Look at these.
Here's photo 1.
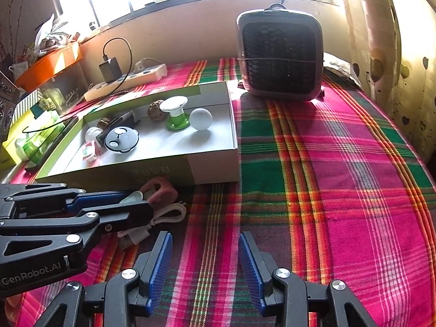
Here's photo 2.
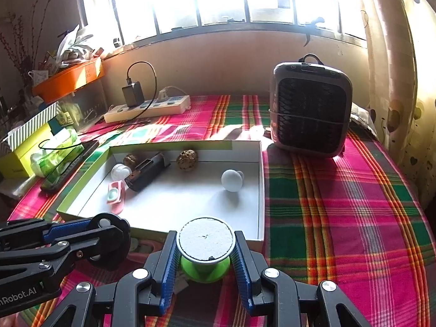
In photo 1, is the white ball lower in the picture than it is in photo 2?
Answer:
no
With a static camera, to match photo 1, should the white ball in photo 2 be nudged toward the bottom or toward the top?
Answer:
toward the top
